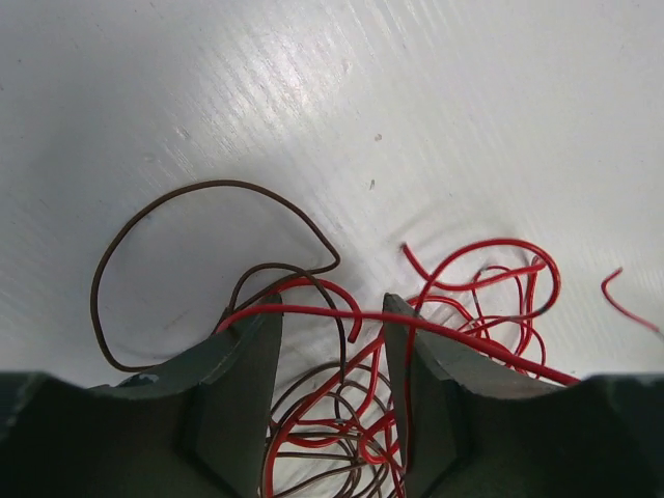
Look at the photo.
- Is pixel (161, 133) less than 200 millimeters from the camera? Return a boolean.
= true
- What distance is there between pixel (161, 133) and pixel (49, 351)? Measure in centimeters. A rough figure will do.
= 8
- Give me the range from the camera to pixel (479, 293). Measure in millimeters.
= 188
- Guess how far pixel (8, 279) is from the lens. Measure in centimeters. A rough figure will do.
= 12
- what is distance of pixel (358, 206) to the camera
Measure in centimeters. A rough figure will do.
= 15
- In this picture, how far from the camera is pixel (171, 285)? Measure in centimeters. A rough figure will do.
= 14
